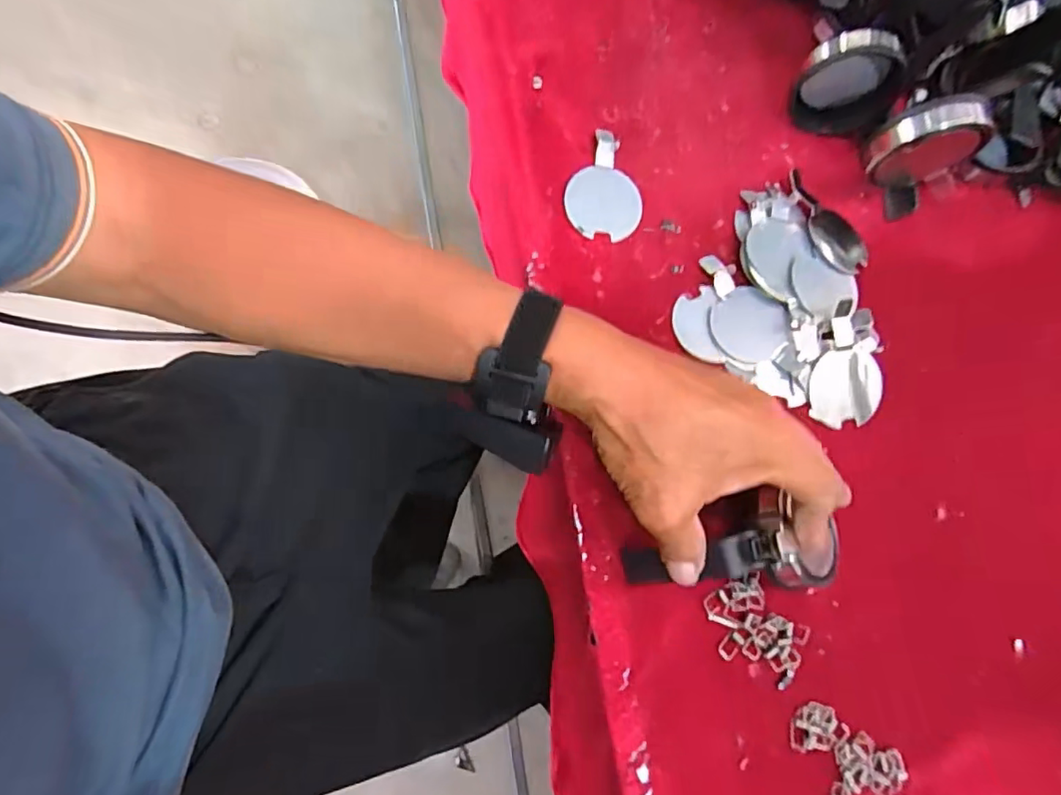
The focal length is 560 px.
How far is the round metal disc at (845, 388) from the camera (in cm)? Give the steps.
Opposite edges: (841, 349), (841, 429)
Physical size ≈ 5.5 cm
Size in the image = 429 - 349 = 80 px
Depth = focal length × physical size / size in the image = 560 × 5.5 / 80 = 38.5 cm
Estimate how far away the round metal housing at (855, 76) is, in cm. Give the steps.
Opposite edges: (795, 81), (904, 81)
Physical size ≈ 7.8 cm
Size in the image = 904 - 795 = 109 px
Depth = focal length × physical size / size in the image = 560 × 7.8 / 109 = 40.1 cm
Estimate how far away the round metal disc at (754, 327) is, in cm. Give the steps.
Opposite edges: (719, 298), (775, 355)
Physical size ≈ 5.4 cm
Size in the image = √((775 - 719)² + (355 - 298)²) = 80 px
Depth = focal length × physical size / size in the image = 560 × 5.4 / 80 = 37.8 cm
